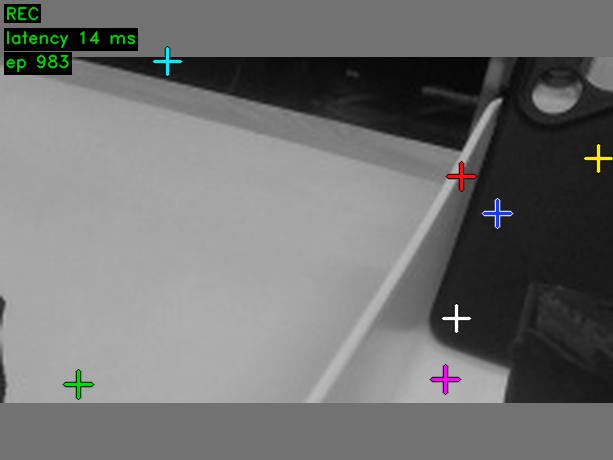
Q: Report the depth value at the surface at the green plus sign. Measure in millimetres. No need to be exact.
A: 243mm
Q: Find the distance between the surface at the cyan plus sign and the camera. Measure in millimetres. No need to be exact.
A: 1580mm
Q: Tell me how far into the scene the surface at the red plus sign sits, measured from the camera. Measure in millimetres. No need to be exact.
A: 236mm
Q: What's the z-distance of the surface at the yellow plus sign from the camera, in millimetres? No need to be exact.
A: 265mm
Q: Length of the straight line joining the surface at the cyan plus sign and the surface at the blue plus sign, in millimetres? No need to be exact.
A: 1447mm
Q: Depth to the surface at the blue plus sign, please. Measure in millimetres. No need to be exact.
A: 274mm
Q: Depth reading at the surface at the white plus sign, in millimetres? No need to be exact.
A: 281mm
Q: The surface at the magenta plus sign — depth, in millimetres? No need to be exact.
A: 272mm
